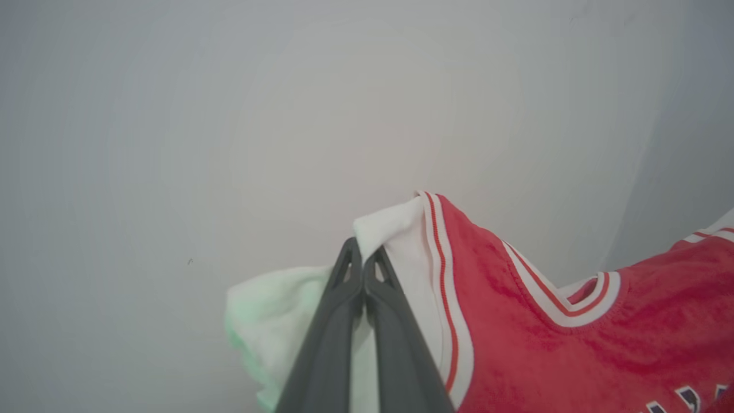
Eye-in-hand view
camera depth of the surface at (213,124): 28.9 cm
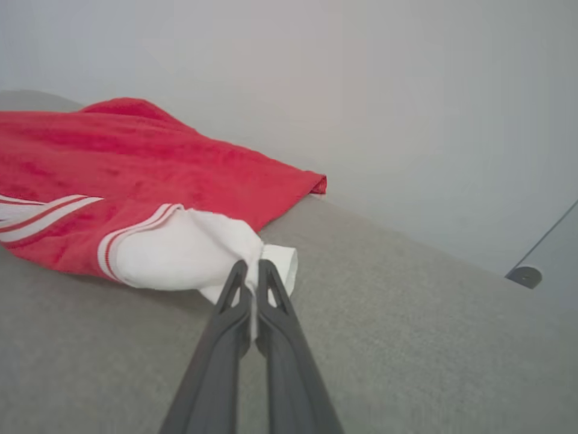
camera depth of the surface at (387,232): 35.2 cm
